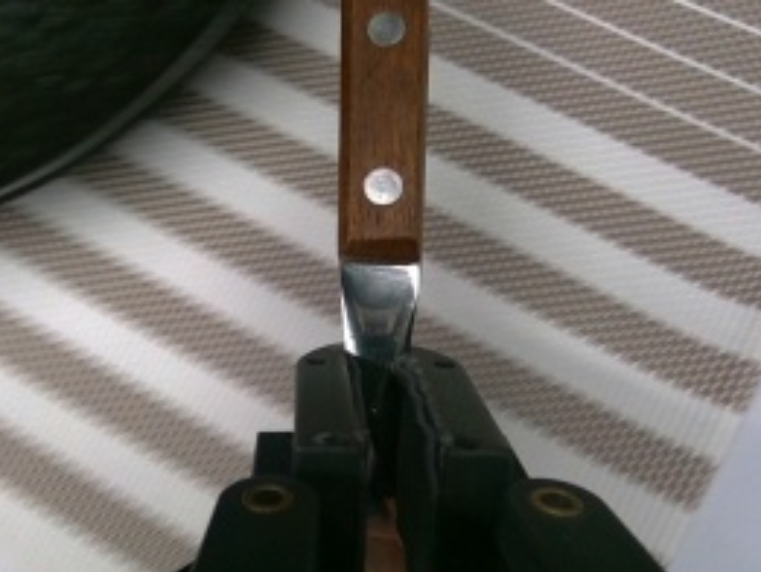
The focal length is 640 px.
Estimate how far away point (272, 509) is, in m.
0.07
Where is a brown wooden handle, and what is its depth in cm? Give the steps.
Position in the image: (383, 62)
Edge pixels: (343, 131), (424, 133)
Size in pixels = sqrt((424 - 343)**2 + (133 - 131)**2) = 81 px
Real size ~ 1.0 cm
Depth = focal length * real size / size in pixels = 640 * 1.0 / 81 = 7.9 cm
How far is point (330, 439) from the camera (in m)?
0.07
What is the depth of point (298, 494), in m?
0.07
